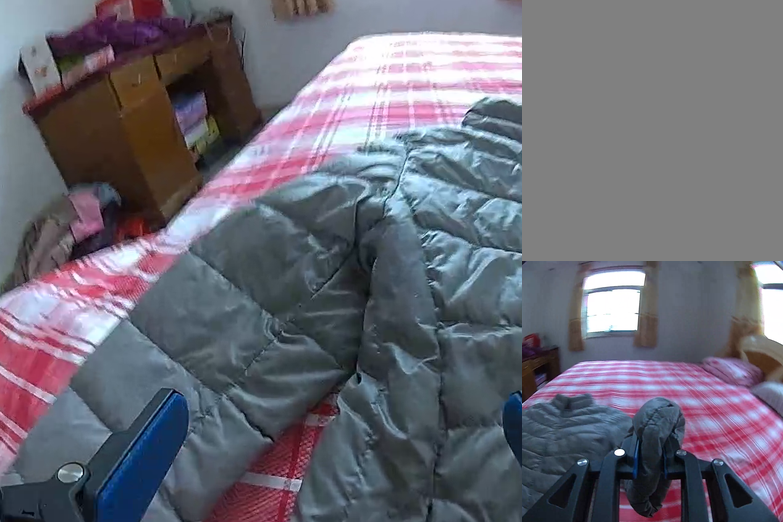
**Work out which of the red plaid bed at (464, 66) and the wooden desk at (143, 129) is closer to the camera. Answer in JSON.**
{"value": "red plaid bed"}

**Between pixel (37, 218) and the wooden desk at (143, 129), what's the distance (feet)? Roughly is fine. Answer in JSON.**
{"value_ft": 2}

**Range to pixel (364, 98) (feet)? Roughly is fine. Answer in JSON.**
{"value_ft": 2}

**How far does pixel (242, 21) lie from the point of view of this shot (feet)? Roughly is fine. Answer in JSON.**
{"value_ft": 6}

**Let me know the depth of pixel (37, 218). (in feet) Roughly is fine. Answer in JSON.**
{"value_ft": 5}

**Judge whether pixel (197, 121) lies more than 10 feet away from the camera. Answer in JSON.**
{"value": false}

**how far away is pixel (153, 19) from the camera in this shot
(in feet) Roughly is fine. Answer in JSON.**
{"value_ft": 5}

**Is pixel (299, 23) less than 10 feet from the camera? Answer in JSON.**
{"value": true}

